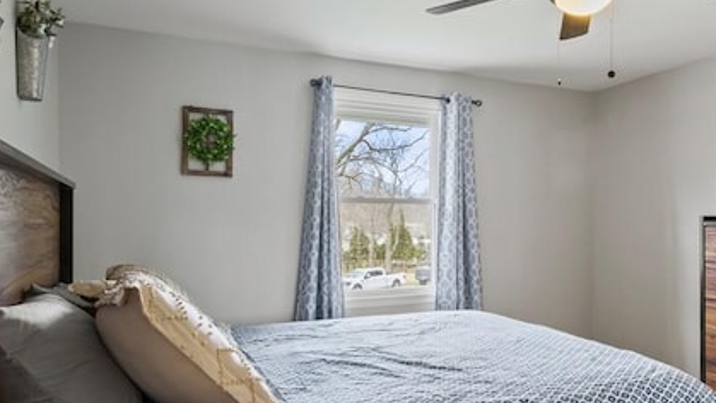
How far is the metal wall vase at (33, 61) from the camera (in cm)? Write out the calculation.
Endpoints: (34, 35), (25, 101)
Actual span ~ 25.4 cm
Span in the image = sqrt((34 - 25)**2 + (101 - 35)**2) = 67 px
Focal length ~ 540 px
Depth = focal length * actual span / span in the image = 540 * 25.4 / 67 = 204.7 cm
